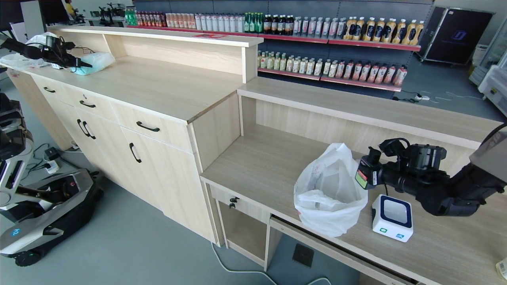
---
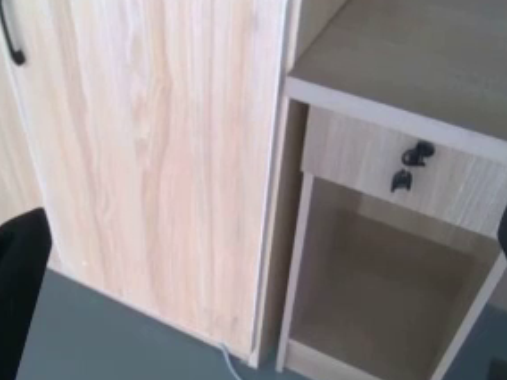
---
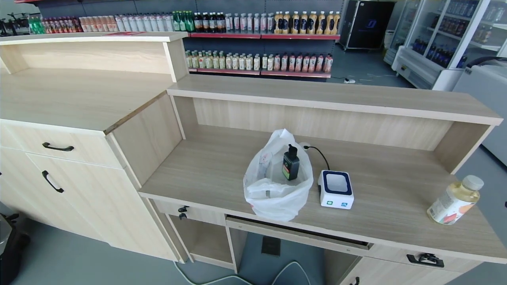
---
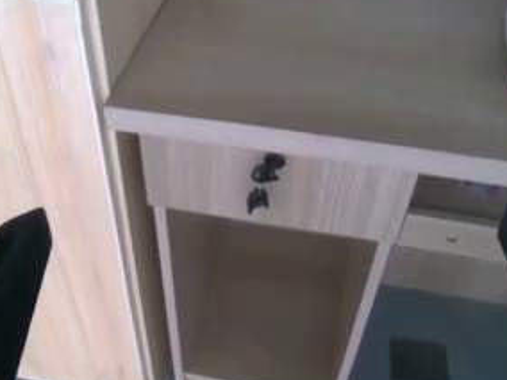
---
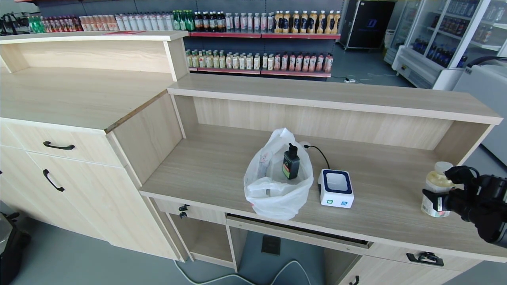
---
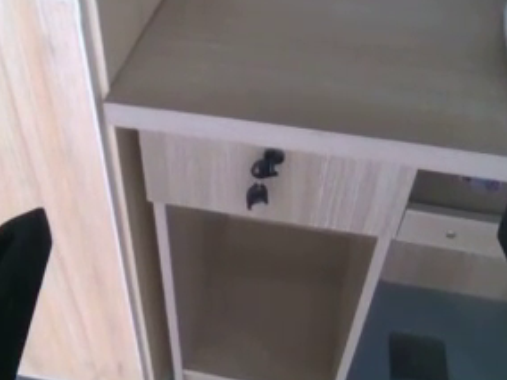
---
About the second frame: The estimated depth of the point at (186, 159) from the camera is 31.9 inches.
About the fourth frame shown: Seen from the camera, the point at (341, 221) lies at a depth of 24.7 inches.
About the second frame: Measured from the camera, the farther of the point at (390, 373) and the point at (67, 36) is the point at (390, 373).
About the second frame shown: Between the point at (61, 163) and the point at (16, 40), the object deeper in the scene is the point at (61, 163).
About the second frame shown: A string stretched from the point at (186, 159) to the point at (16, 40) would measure 11.2 inches.
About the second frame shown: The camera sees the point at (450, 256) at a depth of 46.4 inches.
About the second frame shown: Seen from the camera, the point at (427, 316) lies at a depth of 42.5 inches.
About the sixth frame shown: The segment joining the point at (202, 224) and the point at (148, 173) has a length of 10.9 inches.
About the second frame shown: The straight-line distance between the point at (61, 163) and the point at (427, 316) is 27.7 inches.
